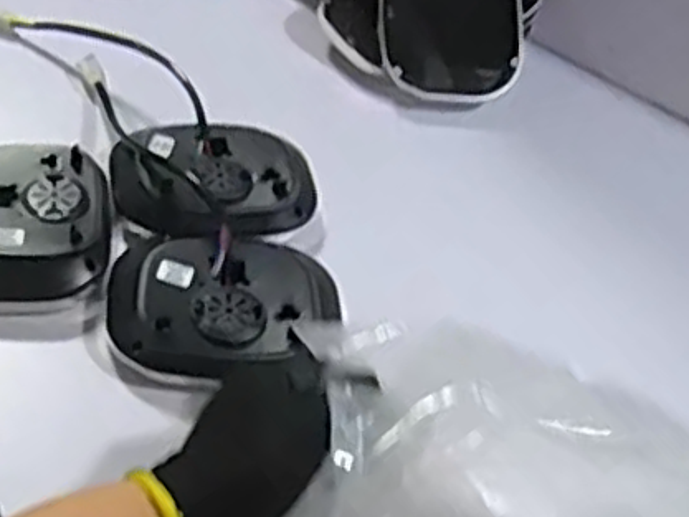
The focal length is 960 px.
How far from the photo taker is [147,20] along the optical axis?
892mm

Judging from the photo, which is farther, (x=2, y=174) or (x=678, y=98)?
(x=678, y=98)

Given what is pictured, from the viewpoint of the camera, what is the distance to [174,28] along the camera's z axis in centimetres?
88.8

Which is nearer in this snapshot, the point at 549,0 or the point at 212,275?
the point at 212,275

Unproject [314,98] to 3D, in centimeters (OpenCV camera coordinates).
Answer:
(-2.7, -13.8, 83.6)

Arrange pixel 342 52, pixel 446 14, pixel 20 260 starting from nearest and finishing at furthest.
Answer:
pixel 20 260 < pixel 342 52 < pixel 446 14

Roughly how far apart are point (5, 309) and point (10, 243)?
0.040 metres

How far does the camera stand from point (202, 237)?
0.605 meters

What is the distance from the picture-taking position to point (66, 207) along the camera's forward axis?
58.6 cm

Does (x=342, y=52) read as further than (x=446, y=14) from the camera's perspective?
No

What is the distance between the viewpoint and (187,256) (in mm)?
583

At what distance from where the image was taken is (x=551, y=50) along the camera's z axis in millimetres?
877

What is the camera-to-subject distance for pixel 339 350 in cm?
49.8

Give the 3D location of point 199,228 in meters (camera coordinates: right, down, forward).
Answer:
(-0.093, -0.019, 0.609)

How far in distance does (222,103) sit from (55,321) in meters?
0.359

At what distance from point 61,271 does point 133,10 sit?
413mm

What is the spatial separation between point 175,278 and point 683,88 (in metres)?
0.497

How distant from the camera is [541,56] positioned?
87.5 centimetres

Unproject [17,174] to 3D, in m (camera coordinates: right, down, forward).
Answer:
(-0.214, -0.056, 0.608)

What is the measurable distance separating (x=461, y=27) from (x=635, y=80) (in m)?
0.179

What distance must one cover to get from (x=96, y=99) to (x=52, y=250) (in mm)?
207

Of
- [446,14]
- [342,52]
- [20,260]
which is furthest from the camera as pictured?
[446,14]

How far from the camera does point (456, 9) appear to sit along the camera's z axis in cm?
97.9
